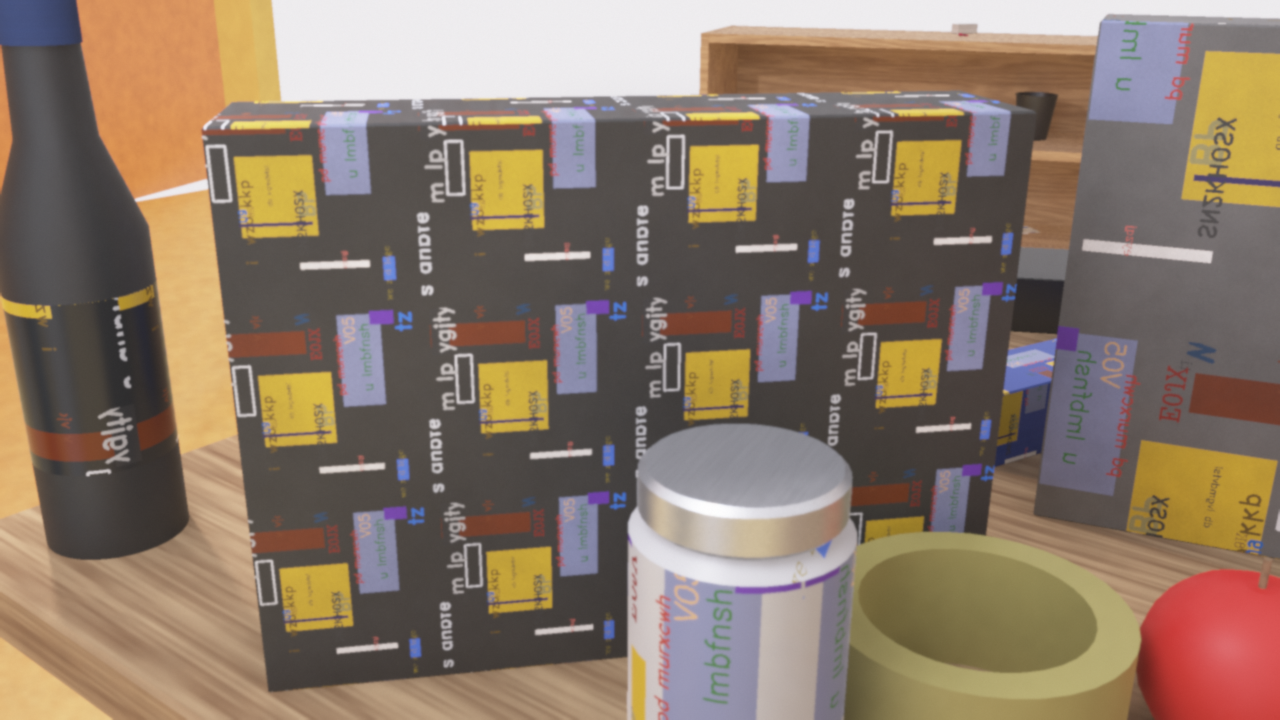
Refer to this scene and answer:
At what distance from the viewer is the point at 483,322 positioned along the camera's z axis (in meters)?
0.383

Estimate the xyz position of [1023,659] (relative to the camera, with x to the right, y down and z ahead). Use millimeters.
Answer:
(138, 108, 420)

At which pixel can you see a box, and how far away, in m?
[582, 331], 0.390 m

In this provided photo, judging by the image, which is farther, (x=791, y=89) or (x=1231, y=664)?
(x=791, y=89)

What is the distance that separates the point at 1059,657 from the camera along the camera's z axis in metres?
0.405

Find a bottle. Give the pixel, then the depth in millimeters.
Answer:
(82,306), 468 millimeters

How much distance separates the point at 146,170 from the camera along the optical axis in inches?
206.46

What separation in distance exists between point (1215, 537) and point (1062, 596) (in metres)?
0.162

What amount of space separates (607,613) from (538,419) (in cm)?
8.2

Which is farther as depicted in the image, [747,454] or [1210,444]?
[1210,444]

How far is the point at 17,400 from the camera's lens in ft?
9.589

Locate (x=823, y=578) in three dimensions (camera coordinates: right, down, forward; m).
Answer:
(0.048, 0.057, 0.303)

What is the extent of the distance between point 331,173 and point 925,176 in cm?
19.5

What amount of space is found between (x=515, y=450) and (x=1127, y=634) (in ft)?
0.680

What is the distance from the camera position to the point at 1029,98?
2139mm

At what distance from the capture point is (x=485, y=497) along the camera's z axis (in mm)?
404

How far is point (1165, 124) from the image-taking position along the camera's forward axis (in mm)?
475

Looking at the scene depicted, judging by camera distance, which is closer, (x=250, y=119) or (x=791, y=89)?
(x=250, y=119)

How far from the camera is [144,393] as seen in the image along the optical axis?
0.494 meters
